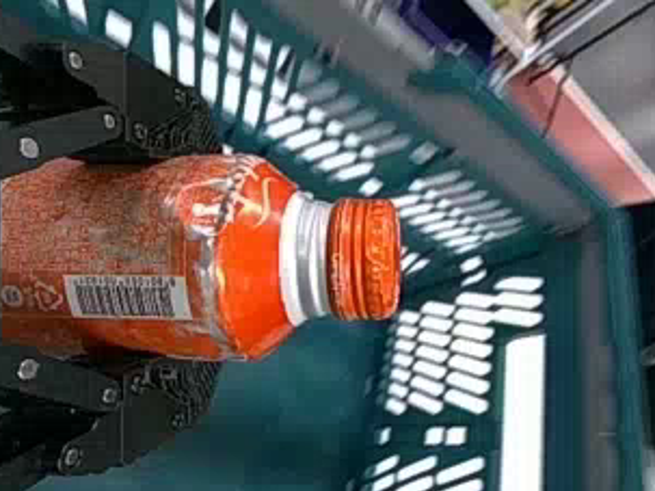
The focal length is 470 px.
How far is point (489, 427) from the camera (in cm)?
32.3
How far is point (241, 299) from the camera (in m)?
0.139
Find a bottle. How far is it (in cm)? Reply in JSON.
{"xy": [174, 258], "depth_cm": 13.6}
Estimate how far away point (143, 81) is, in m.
0.137
